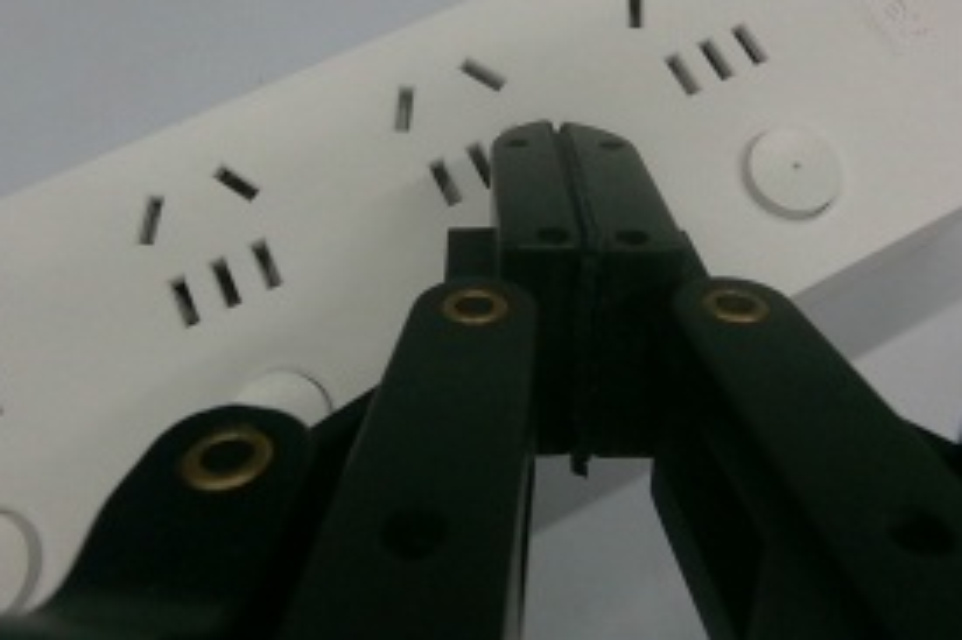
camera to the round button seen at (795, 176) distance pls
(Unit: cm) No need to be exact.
About 11 cm.
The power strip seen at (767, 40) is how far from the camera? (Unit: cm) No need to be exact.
About 12 cm.
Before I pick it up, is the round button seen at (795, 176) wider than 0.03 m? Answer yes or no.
No.
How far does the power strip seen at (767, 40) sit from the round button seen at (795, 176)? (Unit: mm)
About 25 mm.
